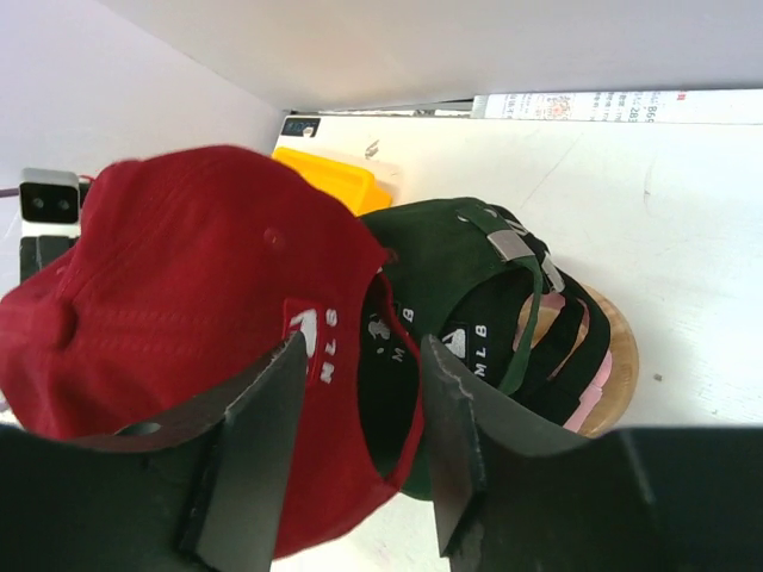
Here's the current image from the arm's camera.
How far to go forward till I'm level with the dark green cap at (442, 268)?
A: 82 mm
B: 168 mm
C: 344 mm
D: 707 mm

A

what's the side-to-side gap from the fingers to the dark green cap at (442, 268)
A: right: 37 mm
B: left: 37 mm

A

